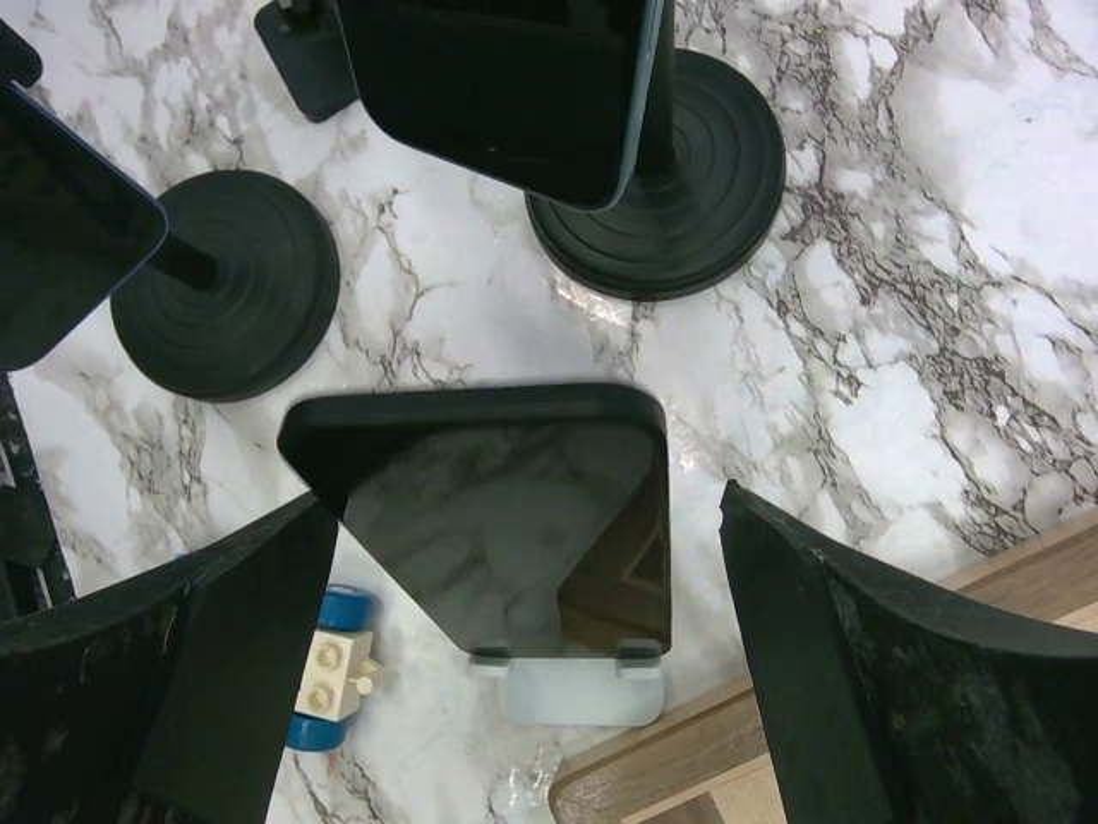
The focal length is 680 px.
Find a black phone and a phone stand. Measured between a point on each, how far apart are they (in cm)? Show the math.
Black phone: pixel (508, 505), depth ≈ 13.5 cm
Phone stand: pixel (695, 213), depth ≈ 27.8 cm
Difference in the image plane ≈ 12.2 cm
Depth difference = 27.8 - 13.5 = 14.3 cm
Distance = √(difference in the image plane² + depth difference²) = √(12.2² + 14.3²) = 18.8 cm
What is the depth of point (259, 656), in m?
0.11
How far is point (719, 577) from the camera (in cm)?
26.9
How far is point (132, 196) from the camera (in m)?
0.20
